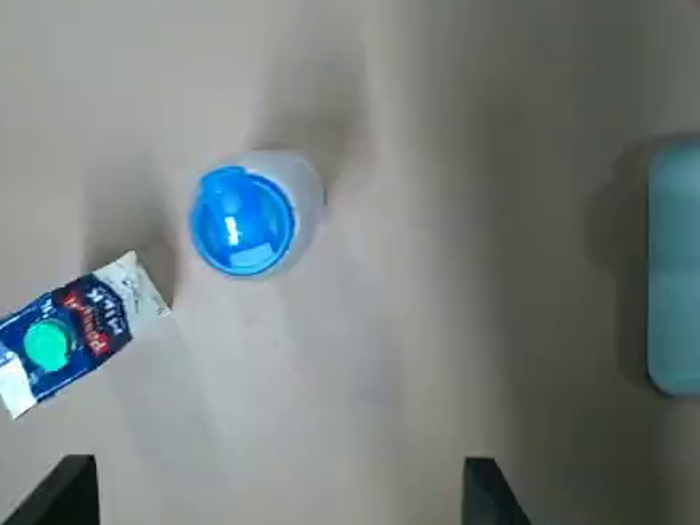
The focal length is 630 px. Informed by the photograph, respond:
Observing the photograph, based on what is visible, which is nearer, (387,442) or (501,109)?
(501,109)

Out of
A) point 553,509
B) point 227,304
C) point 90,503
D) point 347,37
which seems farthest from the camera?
point 553,509

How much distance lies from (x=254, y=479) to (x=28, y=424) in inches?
9.87

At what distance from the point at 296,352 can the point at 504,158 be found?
0.28m

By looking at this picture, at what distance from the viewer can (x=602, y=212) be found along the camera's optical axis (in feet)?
2.04

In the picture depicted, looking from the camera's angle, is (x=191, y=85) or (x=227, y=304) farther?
(x=227, y=304)

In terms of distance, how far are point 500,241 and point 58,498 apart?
55.1cm

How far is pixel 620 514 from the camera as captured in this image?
680 millimetres

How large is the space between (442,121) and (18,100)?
1.353ft

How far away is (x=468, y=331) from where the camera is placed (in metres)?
0.64

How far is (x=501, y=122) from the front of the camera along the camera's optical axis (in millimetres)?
604

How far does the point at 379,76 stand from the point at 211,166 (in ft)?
0.60

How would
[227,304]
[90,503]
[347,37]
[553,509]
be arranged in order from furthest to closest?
[553,509]
[227,304]
[347,37]
[90,503]

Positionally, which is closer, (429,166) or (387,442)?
(429,166)

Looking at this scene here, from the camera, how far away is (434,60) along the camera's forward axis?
0.59 m

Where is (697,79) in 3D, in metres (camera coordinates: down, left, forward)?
(-0.173, -0.327, 0.601)

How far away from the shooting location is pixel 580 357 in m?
0.65

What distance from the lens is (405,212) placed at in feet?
2.02

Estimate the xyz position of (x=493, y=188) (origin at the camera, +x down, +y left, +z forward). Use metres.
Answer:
(-0.072, -0.139, 0.615)

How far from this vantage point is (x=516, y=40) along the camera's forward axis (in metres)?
0.59

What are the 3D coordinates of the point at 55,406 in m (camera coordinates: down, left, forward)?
(0.154, 0.315, 0.647)

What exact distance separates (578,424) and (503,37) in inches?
15.68

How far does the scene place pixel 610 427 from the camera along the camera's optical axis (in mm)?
662
